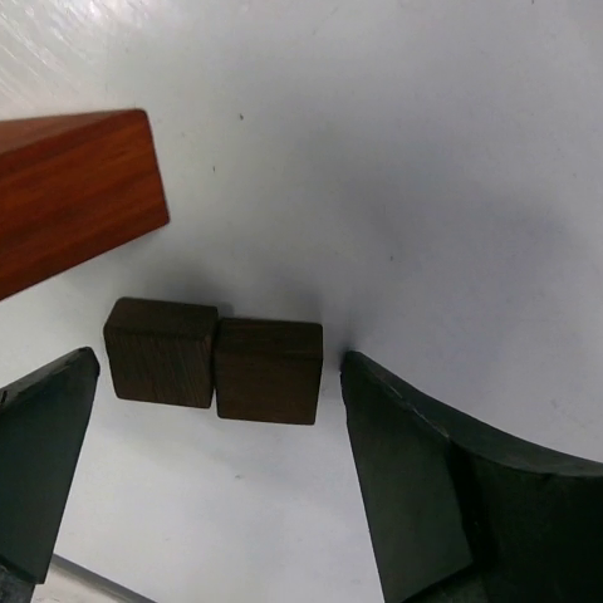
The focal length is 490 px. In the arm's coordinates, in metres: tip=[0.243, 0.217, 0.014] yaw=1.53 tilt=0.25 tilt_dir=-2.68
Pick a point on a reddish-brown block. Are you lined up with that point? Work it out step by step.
Reddish-brown block: pixel (19, 200)
Where the gripper would land: (217, 359)
Error right in the image ≈ -0.036 m
Error up in the image ≈ 0.062 m
Image right, in the arm's axes = (cos(yaw), sin(yaw)) = (cos(1.53), sin(1.53)) = (0.041, 0.999)
Image up, in the arm's axes = (-sin(yaw), cos(yaw)) = (-0.999, 0.041)
Move = error right · image right + error up · image up = -0.036 · (0.041, 0.999) + 0.062 · (-0.999, 0.041) = (-0.063, -0.033) m
Goal = tip + move = (0.243, 0.217) + (-0.063, -0.033) = (0.180, 0.184) m
Distance to move = √((-0.063)² + (-0.033)²) = 0.071 m
Lined up (within 0.02 m)? 0.071 ≥ 0.02, so no
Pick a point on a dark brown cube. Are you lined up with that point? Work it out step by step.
Dark brown cube: pixel (158, 342)
Where the gripper would land: (217, 359)
Error right in the image ≈ -0.015 m
Error up in the image ≈ 0.014 m
Image right, in the arm's axes = (cos(yaw), sin(yaw)) = (cos(1.53), sin(1.53)) = (0.041, 0.999)
Image up, in the arm's axes = (-sin(yaw), cos(yaw)) = (-0.999, 0.041)
Move = error right · image right + error up · image up = -0.015 · (0.041, 0.999) + 0.014 · (-0.999, 0.041) = (-0.015, -0.014) m
Goal = tip + move = (0.243, 0.217) + (-0.015, -0.014) = (0.228, 0.203) m
Distance to move = √((-0.015)² + (-0.014)²) = 0.021 m
Lined up (within 0.02 m)? 0.021 ≥ 0.02, so no
